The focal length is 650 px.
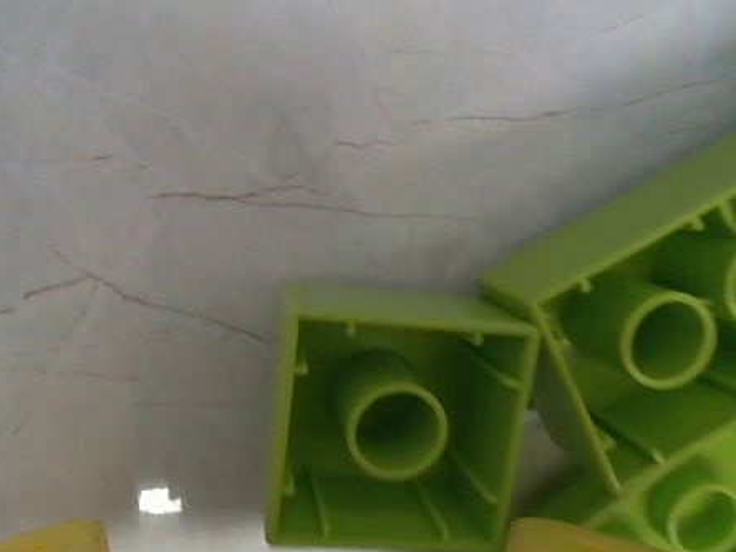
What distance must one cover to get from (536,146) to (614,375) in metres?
0.038

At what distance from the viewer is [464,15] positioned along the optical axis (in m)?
0.099

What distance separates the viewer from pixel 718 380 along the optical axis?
0.333 feet

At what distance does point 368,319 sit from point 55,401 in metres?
0.052

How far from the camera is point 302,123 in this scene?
3.79 inches

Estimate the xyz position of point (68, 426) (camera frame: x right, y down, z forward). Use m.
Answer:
(-0.047, 0.023, 0.096)

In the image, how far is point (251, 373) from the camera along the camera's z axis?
0.331 ft

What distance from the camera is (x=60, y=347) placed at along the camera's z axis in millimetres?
94

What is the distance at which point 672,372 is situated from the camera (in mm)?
94

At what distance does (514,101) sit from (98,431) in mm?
82

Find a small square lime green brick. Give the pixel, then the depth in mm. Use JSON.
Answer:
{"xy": [395, 418], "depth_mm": 96}

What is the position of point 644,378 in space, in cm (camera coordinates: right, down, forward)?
(3.8, 1.4, 9.2)

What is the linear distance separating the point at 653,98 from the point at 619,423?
5.1 cm

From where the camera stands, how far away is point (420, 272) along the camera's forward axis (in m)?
0.104

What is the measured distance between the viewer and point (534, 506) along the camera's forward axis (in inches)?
4.52
